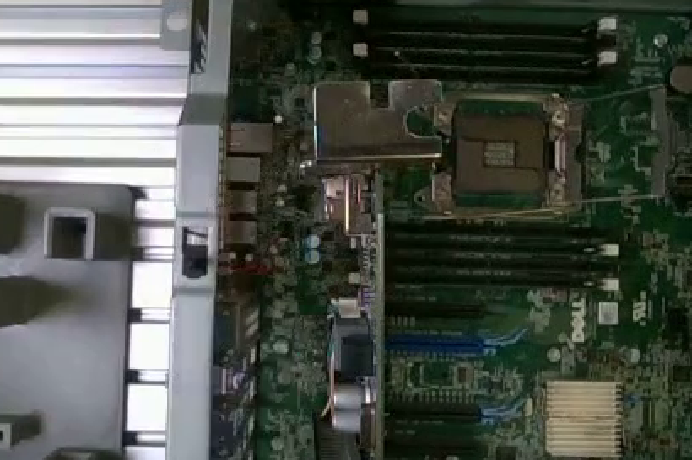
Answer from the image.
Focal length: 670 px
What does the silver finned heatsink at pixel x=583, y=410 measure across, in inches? Around 1.9 inches
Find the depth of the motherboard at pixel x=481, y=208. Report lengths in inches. Around 15.9 inches
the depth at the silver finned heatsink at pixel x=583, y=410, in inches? Around 15.7 inches
